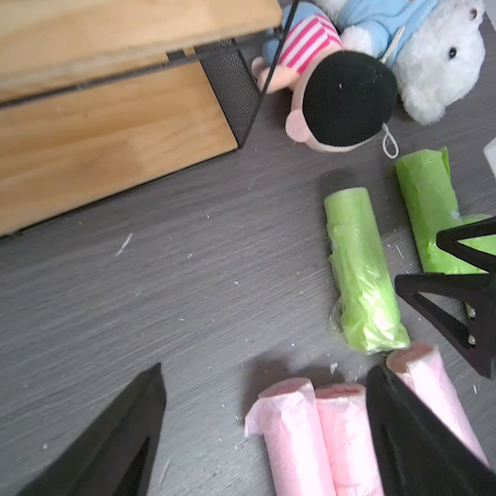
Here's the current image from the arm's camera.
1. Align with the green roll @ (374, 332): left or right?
right
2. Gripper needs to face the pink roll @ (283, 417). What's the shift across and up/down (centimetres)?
right by 1.9, down by 15.9
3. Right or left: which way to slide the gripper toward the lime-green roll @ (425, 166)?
right
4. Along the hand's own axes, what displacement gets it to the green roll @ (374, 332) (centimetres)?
right by 10.9, down by 13.0, forward by 14.6
